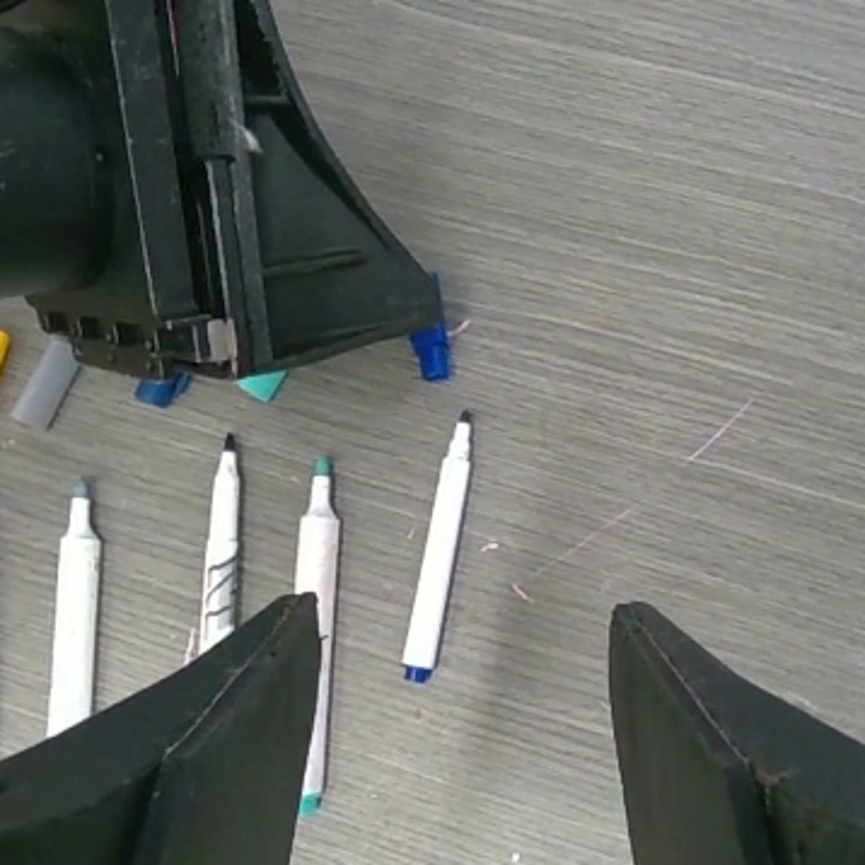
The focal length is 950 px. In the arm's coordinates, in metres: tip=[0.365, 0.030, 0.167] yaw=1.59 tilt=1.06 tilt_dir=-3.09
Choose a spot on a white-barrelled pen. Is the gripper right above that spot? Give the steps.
White-barrelled pen: pixel (426, 629)
Where the gripper would land: (501, 652)
Offset right in the picture ≈ -0.024 m
Offset up in the picture ≈ 0.007 m
Picture right, in the arm's axes = (cos(yaw), sin(yaw)) = (cos(1.59), sin(1.59)) = (-0.019, 1.000)
Picture up, in the arm's axes = (-sin(yaw), cos(yaw)) = (-1.000, -0.019)
Move = offset right × picture right + offset up × picture up = -0.024 × (-0.019, 1.000) + 0.007 × (-1.000, -0.019) = (-0.007, -0.024) m
Target = tip + move = (0.365, 0.030) + (-0.007, -0.024) = (0.358, 0.006) m
Distance to move = √((-0.007)² + (-0.024)²) = 0.025 m
Lined up (within 0.02 m)? 0.025 ≥ 0.02, so no
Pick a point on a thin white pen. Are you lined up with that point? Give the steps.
Thin white pen: pixel (71, 687)
Where the gripper would land: (501, 652)
Offset right in the picture ≈ -0.138 m
Offset up in the picture ≈ -0.010 m
Picture right, in the arm's axes = (cos(yaw), sin(yaw)) = (cos(1.59), sin(1.59)) = (-0.019, 1.000)
Picture up, in the arm's axes = (-sin(yaw), cos(yaw)) = (-1.000, -0.019)
Move = offset right × picture right + offset up × picture up = -0.138 × (-0.019, 1.000) + (-0.010) × (-1.000, -0.019) = (0.013, -0.138) m
Target = tip + move = (0.365, 0.030) + (0.013, -0.138) = (0.378, -0.108) m
Distance to move = √(0.013² + (-0.138)²) = 0.139 m
Lined up (within 0.02 m)? 0.139 ≥ 0.02, so no
